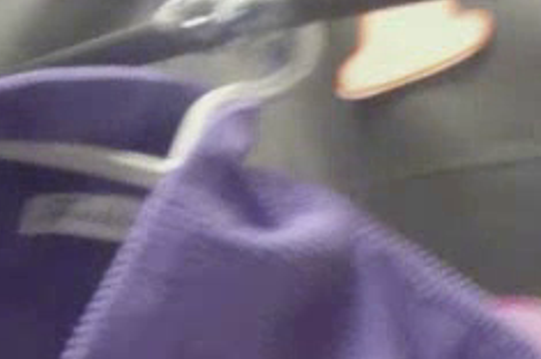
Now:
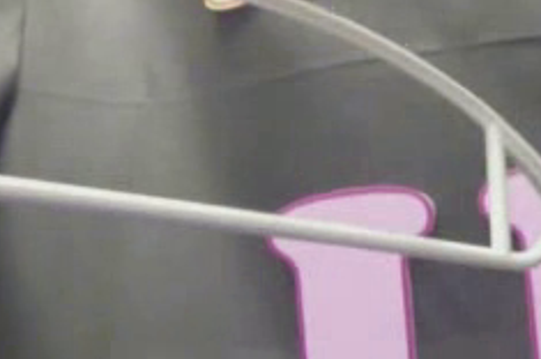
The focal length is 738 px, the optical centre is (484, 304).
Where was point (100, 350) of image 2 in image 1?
out of view
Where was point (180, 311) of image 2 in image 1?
out of view
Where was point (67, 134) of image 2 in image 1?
hidden
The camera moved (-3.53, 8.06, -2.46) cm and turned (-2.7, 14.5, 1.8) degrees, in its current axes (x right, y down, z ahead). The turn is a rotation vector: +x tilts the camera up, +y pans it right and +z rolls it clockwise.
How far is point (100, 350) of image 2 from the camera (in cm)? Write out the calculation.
Match in image 1: out of view, so can't triangulate
Estimated depth ≈ 56.2 cm
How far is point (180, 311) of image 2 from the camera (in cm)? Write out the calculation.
Match in image 1: out of view, so can't triangulate
Estimated depth ≈ 57.5 cm
